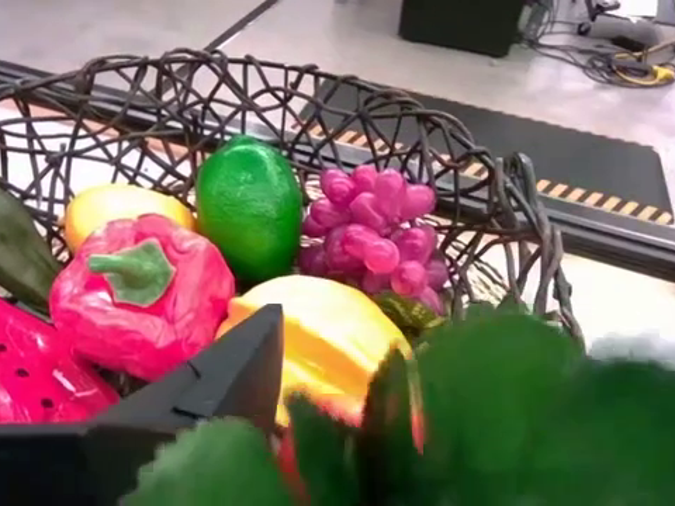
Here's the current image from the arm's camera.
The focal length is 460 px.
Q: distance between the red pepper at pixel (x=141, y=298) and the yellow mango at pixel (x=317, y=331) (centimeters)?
Estimated: 7.5 centimeters.
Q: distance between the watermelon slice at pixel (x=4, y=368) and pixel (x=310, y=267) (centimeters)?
Estimated: 15.0 centimeters.
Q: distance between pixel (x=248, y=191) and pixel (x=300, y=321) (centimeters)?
Estimated: 8.7 centimeters.
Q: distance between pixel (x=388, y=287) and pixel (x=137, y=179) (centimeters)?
Estimated: 19.2 centimeters.
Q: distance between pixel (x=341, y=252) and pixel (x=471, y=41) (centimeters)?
Estimated: 248.3 centimeters.
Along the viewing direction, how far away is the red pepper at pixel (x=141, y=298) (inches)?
7.6 inches.
